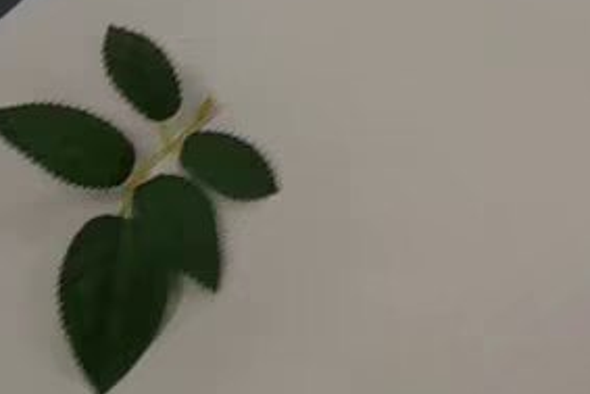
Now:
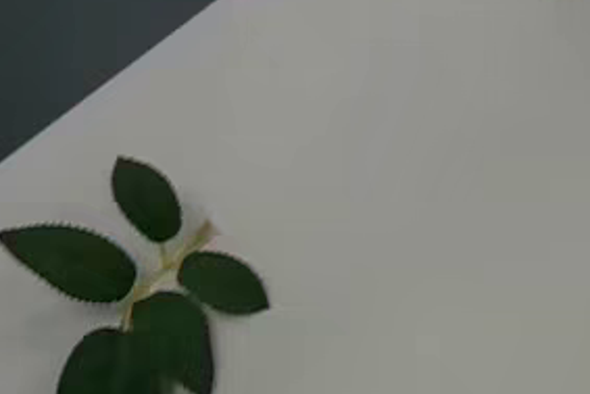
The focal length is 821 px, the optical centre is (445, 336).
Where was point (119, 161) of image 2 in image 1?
[111, 31]
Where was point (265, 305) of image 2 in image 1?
[273, 189]
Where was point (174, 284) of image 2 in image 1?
[176, 167]
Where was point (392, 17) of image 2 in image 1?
out of view
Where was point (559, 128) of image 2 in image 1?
out of view
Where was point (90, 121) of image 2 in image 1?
out of view
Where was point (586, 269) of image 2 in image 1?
out of view
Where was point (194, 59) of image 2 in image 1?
out of view
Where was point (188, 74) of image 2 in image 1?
out of view
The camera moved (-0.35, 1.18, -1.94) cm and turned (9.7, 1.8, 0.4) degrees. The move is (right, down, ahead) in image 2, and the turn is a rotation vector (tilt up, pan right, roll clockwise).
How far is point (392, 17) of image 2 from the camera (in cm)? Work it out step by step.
Match in image 1: out of view, so can't triangulate
Estimated depth ≈ 48.9 cm
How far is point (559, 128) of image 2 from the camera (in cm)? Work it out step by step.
Match in image 1: out of view, so can't triangulate
Estimated depth ≈ 46.6 cm
